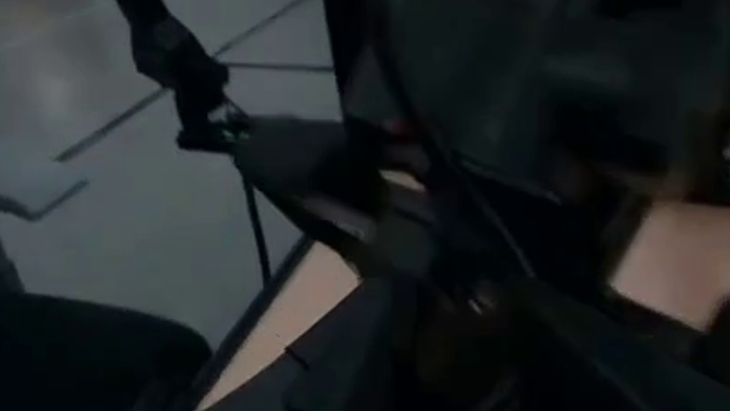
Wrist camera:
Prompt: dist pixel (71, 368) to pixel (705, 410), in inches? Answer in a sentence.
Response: Pixel (71, 368) and pixel (705, 410) are 29.0 in apart.

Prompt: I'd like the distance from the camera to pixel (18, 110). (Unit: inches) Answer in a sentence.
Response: Looking through the camera, pixel (18, 110) is about 112.3 in away.

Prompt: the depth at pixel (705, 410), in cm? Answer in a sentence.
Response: Measured from the camera, pixel (705, 410) is 5.8 cm away.

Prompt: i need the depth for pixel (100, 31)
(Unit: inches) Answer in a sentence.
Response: Pixel (100, 31) is at a depth of 146.0 in.

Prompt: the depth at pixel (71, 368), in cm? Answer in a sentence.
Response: Measured from the camera, pixel (71, 368) is 67.7 cm away.

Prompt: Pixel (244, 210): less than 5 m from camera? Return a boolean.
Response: true

